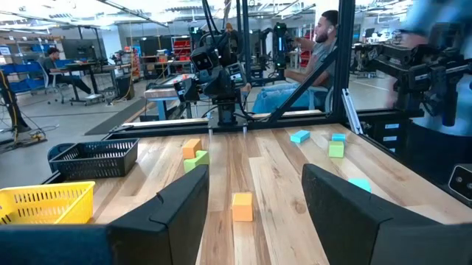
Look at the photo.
The yellow-green block at pixel 202,159 appears at a camera distance of 20.8 inches.
From the viewpoint of this photo, the light green block at pixel 336,146 is 21.4 inches away.
For the orange cube at pixel 241,198, the width is 1.1 inches.
Tip to tip, the orange cube at pixel 241,198 measures about 1.6 inches.
